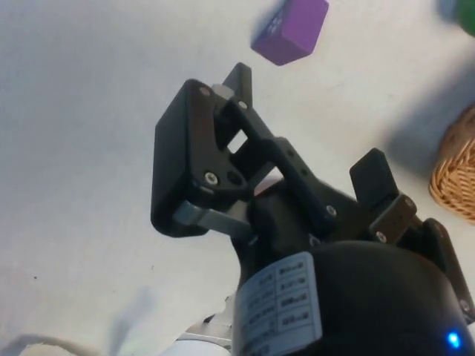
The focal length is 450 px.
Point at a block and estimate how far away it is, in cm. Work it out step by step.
Position in the image: (289, 37)
Edge pixels: (276, 14), (315, 45)
Size in the image = √((315 - 276)² + (45 - 14)²) = 50 px
True size ≈ 3.6 cm
Distance = focal length × true size / size in the image = 450 × 3.6 / 50 = 32.4 cm
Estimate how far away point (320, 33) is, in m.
0.346
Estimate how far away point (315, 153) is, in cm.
42.4
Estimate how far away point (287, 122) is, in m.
0.399
